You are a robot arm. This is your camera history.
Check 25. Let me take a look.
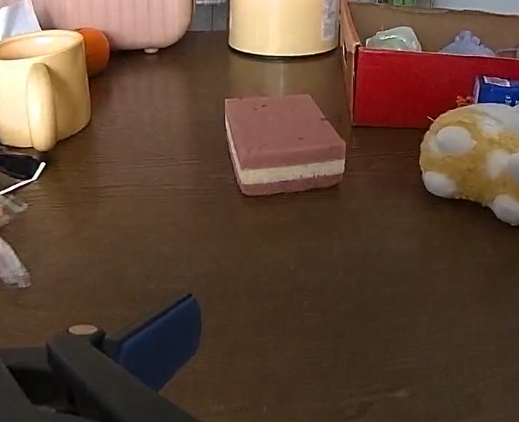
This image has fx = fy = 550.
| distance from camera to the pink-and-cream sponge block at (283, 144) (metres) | 0.362 |
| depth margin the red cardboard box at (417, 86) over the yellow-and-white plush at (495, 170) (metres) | 0.126 |
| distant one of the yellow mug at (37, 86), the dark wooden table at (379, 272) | yellow mug |
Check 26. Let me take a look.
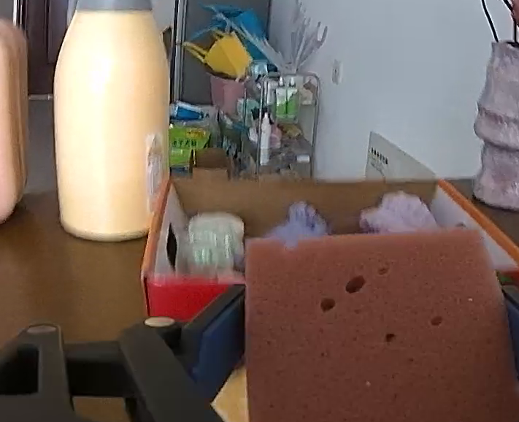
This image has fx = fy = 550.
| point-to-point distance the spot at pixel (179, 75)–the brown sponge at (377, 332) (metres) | 3.239 |
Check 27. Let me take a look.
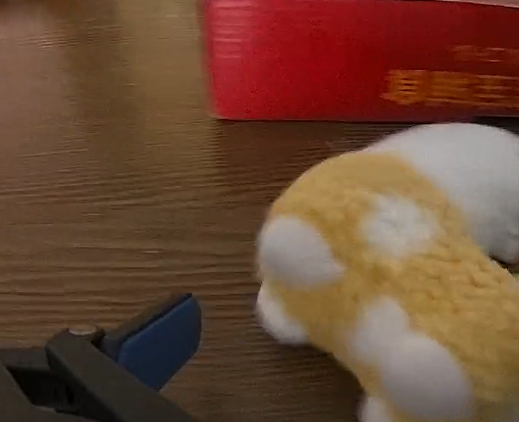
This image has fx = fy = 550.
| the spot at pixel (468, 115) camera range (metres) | 0.260 |
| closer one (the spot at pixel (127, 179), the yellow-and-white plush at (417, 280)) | yellow-and-white plush at (417, 280) |
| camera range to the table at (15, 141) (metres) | 0.275 |
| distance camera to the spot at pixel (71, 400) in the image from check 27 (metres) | 0.093 |
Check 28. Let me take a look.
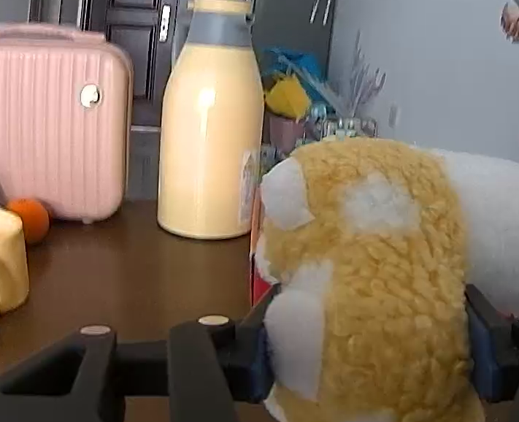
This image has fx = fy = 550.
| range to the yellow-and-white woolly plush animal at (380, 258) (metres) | 0.119 |
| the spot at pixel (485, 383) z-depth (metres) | 0.095 |
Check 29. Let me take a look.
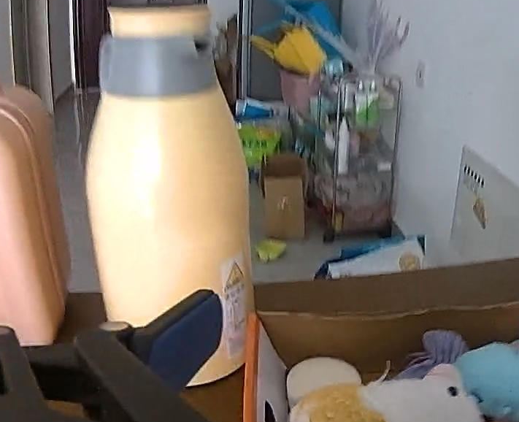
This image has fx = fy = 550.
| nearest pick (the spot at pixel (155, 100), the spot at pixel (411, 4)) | spot at pixel (155, 100) |
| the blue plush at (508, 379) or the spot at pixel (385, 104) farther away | spot at pixel (385, 104) |
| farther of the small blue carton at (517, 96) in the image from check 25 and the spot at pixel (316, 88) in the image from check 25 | spot at pixel (316, 88) in the image from check 25 |
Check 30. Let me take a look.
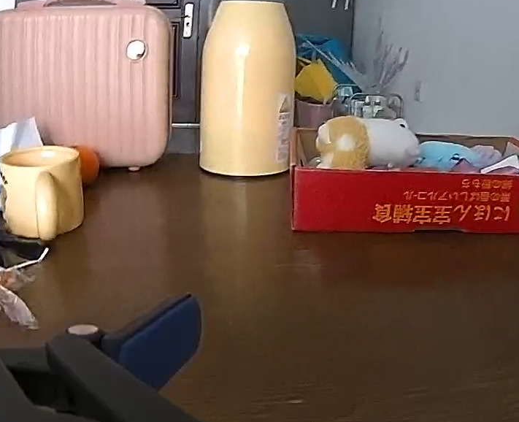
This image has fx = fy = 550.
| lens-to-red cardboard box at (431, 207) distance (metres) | 0.567 |
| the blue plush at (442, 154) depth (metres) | 0.656 |
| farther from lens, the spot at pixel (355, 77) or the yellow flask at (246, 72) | spot at pixel (355, 77) |
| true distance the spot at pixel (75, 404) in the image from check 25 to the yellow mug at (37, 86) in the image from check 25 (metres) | 0.347 |
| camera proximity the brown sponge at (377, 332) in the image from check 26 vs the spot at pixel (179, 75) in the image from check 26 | brown sponge at (377, 332) in the image from check 26 |
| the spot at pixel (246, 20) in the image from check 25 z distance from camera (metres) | 0.636 |
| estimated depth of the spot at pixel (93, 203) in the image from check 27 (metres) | 0.237 |
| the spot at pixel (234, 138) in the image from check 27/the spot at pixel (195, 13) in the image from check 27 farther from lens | spot at pixel (195, 13) in the image from check 27 |
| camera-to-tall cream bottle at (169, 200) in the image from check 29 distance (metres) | 0.408 |
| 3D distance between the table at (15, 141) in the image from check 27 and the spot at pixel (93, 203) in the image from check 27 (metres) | 0.077 |
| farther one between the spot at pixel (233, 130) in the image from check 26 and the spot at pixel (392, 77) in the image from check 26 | spot at pixel (233, 130) in the image from check 26 |
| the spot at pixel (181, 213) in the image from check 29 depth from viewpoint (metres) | 0.414 |
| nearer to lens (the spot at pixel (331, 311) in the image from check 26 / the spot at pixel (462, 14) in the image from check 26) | spot at pixel (331, 311) in the image from check 26 |
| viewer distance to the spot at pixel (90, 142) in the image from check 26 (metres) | 0.584 |
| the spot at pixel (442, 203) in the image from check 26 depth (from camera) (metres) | 0.622 |
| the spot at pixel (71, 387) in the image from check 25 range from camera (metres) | 0.086 |
